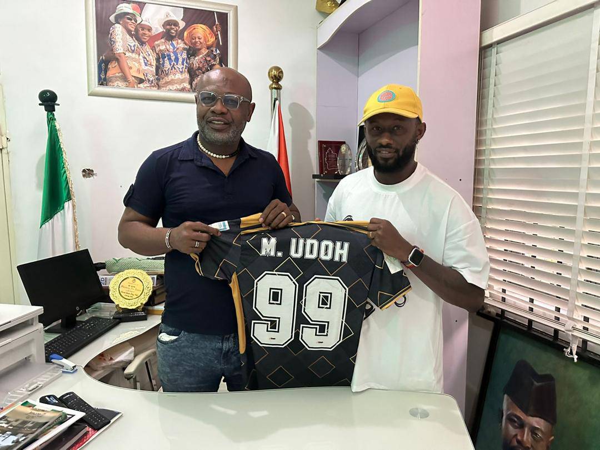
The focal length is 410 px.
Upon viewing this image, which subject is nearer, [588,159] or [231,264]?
[231,264]

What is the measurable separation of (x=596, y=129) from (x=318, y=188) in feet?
6.00

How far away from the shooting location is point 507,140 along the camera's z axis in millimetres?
1921

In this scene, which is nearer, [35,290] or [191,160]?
[191,160]

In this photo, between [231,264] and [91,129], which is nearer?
[231,264]

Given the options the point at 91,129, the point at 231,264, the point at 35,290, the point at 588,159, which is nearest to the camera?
the point at 231,264

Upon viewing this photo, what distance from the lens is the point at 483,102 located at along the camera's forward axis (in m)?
2.04

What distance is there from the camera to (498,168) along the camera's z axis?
77.4 inches

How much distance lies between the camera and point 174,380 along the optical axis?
1.46m

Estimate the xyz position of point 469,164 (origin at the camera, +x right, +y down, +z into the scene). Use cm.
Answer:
(82, -29, 198)

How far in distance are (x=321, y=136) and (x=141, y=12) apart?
1425 mm

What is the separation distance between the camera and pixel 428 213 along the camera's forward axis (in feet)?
4.40

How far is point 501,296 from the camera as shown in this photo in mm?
1984

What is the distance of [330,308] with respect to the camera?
1.33 m

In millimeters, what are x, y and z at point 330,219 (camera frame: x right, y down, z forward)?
(122, -21, 1619)

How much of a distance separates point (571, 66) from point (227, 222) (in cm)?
147

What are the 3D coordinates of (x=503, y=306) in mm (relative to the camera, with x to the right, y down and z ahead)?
(967, 388, 1956)

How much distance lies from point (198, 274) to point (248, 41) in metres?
2.02

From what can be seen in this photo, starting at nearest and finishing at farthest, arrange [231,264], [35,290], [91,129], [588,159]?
[231,264] → [588,159] → [35,290] → [91,129]

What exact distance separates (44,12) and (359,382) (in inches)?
107

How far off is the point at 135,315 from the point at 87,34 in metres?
1.74

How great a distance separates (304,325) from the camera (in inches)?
53.1

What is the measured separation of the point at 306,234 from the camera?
1.32 metres
